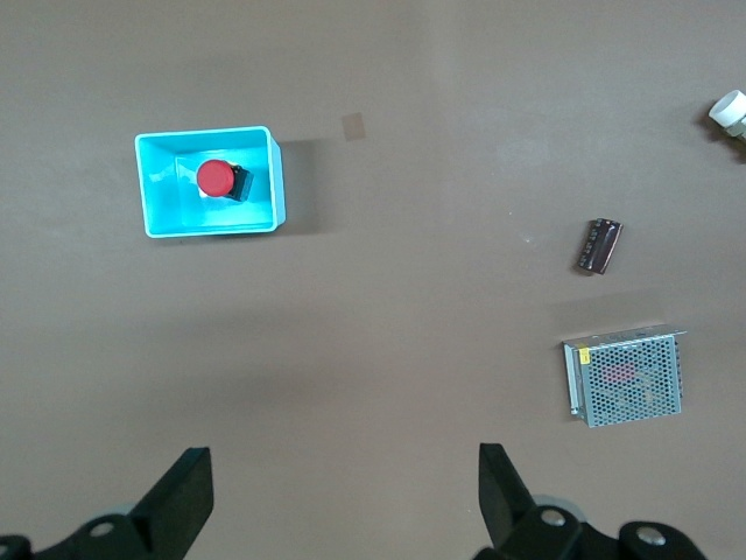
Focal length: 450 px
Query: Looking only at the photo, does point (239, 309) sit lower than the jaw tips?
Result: no
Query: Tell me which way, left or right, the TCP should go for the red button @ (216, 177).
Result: left
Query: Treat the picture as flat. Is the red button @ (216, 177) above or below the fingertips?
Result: above
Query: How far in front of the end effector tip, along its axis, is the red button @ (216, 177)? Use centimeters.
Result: 31.7
